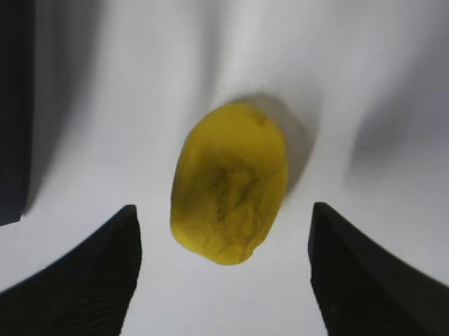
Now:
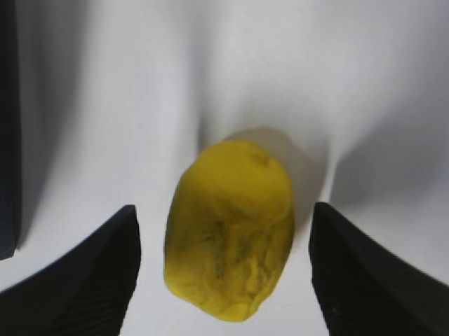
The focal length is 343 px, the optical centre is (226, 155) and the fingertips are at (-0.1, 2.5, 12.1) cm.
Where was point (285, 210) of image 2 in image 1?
[279, 161]
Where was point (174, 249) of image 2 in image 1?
[181, 196]
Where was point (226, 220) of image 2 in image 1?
[229, 168]
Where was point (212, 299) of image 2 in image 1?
[213, 240]
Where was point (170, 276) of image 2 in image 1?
[176, 222]
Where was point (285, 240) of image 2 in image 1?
[279, 188]
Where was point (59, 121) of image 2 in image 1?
[73, 89]
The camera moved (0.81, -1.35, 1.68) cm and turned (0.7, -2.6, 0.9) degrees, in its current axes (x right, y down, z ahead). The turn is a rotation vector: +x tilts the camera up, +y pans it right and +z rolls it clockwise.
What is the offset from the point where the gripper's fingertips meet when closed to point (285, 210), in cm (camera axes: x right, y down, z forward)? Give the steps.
In image 1: (279, 161)
Lens distortion: small
Without the rotation = (279, 161) rotated by (-0.7, 2.6, -0.9) degrees = (295, 164)
Parallax in y = 164 - 210 = -46 px
Pixels from centre = 164 - 155 = 9 px
Depth = (focal length * move down - pixels from centre * move ahead) / parallax = (343 * (-1.35) - 9 * 1.68) / (-46) = (-463.05 - 15.12) / (-46) = -478.17 / (-46) = 10.4 cm
Right of the camera = (x - centre x) * depth / focal length = (285 - 226) * 10.4 / 343 = 1.8 cm
Down from the camera = (y - centre y) * depth / focal length = (210 - 155) * 10.4 / 343 = 1.7 cm
From the fingertips = (right, down, depth) - fingertips = (1.8, 1.7, 10.4) - (-0.1, 2.5, 12.1) = (1.9, -0.8, -1.7) cm
If I closed now, would that point be between the fingertips? maybe
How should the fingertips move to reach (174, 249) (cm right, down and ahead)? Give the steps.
In image 1: (181, 196)
Lens distortion: small
Without the rotation = (181, 196) rotated by (-0.7, 2.6, -0.9) degrees = (197, 201)
Parallax in y = 201 - 249 = -48 px
Pixels from centre = 201 - 155 = 46 px
Depth = (focal length * move down - pixels from centre * move ahead) / parallax = (343 * (-1.35) - 46 * 1.68) / (-48) = (-463.05 - 77.28) / (-48) = -540.33 / (-48) = 11.3 cm
Right of the camera = (x - centre x) * depth / focal length = (174 - 226) * 11.3 / 343 = -1.7 cm
Down from the camera = (y - centre y) * depth / focal length = (249 - 155) * 11.3 / 343 = 3.1 cm
From the fingertips = (right, down, depth) - fingertips = (-1.7, 3.1, 11.3) - (-0.1, 2.5, 12.1) = (-1.6, 0.6, -0.8) cm
If I closed now, would that point be between the fingertips? yes
